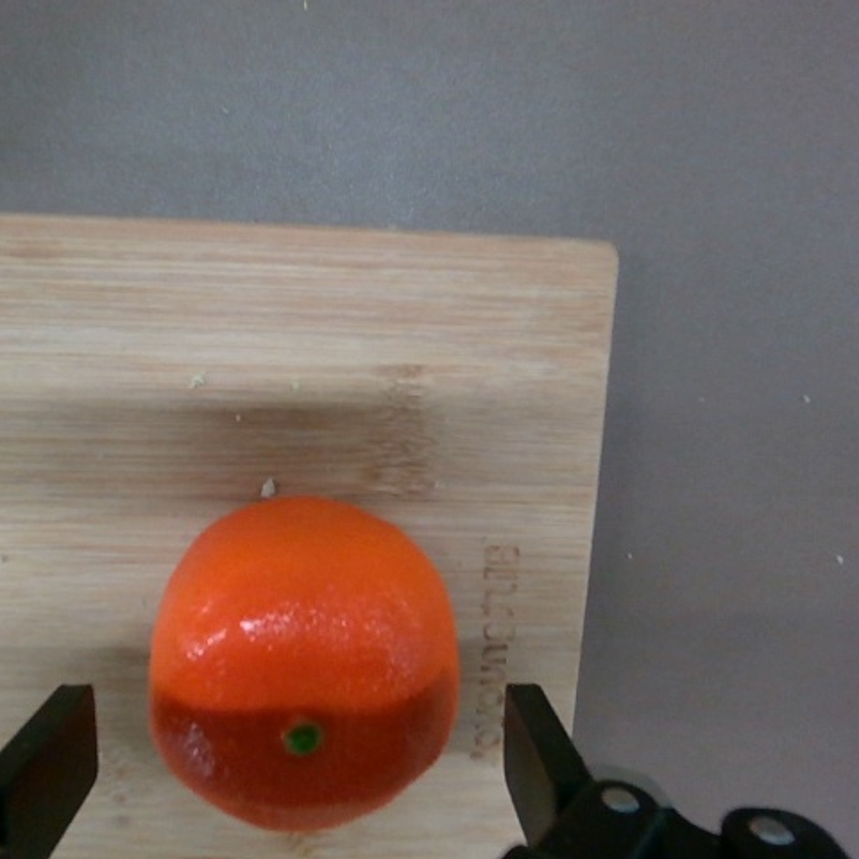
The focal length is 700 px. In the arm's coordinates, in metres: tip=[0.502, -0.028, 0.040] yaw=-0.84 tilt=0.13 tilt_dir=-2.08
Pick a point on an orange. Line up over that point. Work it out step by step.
Orange: at (306, 627)
Where the gripper would land: (302, 699)
Error right in the image ≈ 0.002 m
Error up in the image ≈ 0.029 m
Image right, in the arm's axes = (cos(yaw), sin(yaw)) = (cos(-0.84), sin(-0.84)) = (0.667, -0.745)
Image up, in the arm's axes = (-sin(yaw), cos(yaw)) = (0.745, 0.667)
Move = error right × image right + error up × image up = 0.002 × (0.667, -0.745) + 0.029 × (0.745, 0.667) = (0.023, 0.018) m
Target = tip + move = (0.502, -0.028) + (0.023, 0.018) = (0.525, -0.010) m
Distance to move = √(0.023² + 0.018²) = 0.029 m
Lined up to begin with (within 0.02 m)? 0.029 ≥ 0.02, so no
